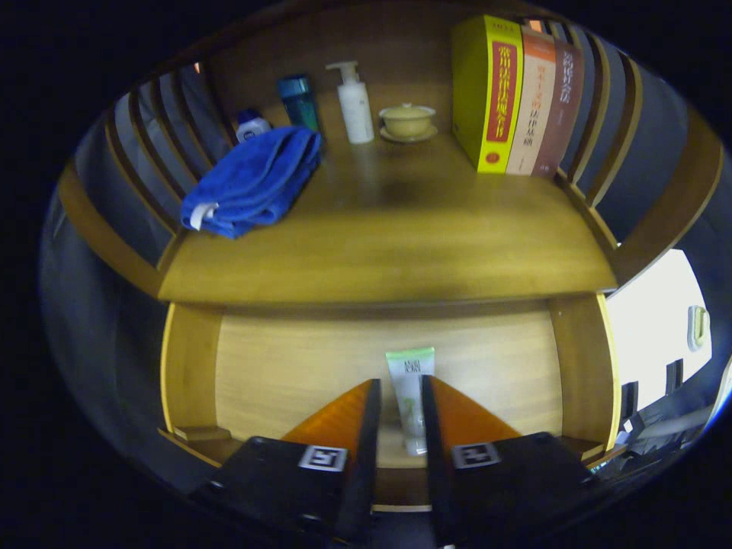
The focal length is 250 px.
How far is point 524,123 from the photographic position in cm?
18.9

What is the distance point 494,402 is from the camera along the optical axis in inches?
8.71

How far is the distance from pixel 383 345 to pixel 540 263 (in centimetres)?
20.1

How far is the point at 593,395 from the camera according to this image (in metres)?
0.141

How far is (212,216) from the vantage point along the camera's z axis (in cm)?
27.1

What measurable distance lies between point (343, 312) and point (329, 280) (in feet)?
0.284

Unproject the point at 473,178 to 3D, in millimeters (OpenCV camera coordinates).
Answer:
(138, -150, 287)

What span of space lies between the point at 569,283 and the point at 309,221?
0.986ft

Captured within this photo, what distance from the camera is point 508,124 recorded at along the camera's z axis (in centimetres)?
19.8

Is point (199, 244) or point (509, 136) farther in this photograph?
point (199, 244)

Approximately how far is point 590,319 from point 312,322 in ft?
1.093

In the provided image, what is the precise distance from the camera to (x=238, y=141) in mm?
394

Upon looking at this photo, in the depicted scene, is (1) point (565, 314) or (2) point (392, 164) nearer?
(1) point (565, 314)

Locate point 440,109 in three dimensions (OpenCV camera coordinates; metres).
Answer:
(0.112, -0.329, 0.325)

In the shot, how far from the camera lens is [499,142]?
22.7 cm

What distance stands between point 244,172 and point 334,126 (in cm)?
21.9

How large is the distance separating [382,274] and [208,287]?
0.736 ft

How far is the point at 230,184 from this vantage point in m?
0.270

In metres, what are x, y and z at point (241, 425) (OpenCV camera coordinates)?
(-0.188, 0.238, 0.257)

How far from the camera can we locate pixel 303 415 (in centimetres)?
25.4

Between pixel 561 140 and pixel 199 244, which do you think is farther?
pixel 199 244
